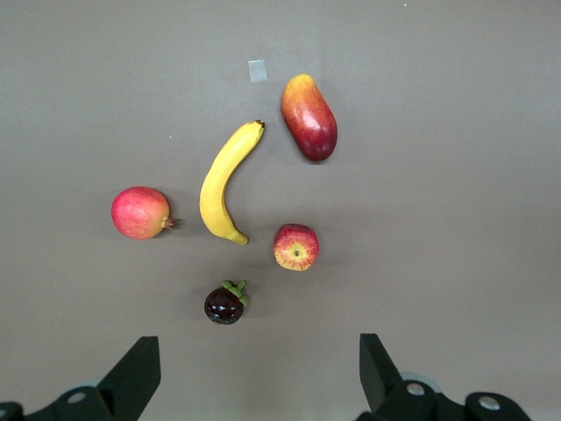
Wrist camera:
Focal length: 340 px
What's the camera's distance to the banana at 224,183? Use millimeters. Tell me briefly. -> The estimated depth of the banana at 224,183 from the camera is 503 mm.
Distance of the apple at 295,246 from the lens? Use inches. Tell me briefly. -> In camera coordinates, the apple at 295,246 has a depth of 19.2 in.
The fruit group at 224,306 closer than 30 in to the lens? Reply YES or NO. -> YES
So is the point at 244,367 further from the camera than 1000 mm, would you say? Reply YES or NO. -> NO
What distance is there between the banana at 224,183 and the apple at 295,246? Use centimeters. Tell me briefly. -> A string stretched from the banana at 224,183 to the apple at 295,246 would measure 13.9 cm.
